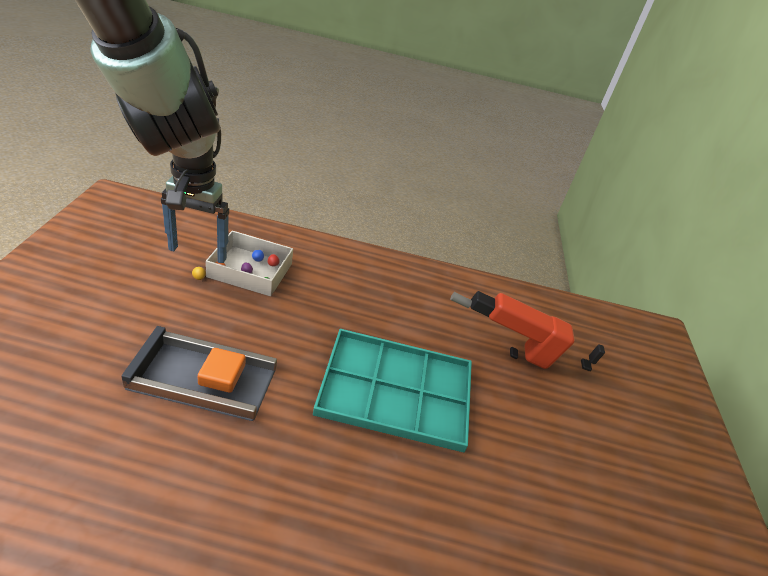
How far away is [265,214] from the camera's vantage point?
2587 millimetres

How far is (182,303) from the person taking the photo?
3.167 ft

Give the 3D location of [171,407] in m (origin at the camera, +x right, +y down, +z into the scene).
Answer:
(-0.313, 0.176, 0.802)

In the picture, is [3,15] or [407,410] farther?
[3,15]

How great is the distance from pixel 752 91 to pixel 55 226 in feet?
5.71

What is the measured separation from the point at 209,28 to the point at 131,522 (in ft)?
15.15

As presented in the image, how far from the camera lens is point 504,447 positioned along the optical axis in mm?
854

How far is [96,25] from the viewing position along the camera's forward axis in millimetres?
441

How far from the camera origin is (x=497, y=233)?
2.83 metres

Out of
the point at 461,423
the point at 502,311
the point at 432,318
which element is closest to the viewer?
the point at 461,423

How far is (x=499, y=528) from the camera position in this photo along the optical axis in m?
0.75

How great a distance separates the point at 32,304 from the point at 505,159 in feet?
10.19

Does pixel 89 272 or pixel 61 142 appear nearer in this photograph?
pixel 89 272

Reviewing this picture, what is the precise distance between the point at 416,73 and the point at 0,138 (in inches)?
119.17

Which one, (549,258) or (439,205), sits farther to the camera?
(439,205)

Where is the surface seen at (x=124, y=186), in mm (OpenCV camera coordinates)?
(-573, -224, 1204)

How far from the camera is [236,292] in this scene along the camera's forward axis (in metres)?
1.01

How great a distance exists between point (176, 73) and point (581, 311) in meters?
0.94

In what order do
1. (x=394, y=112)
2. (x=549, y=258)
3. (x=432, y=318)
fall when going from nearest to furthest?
(x=432, y=318) < (x=549, y=258) < (x=394, y=112)

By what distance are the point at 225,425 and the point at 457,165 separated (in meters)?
2.82

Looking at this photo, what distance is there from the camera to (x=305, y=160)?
305.8cm

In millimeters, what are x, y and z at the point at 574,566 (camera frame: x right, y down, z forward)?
(254, 372, 728)

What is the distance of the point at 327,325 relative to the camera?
3.244 ft
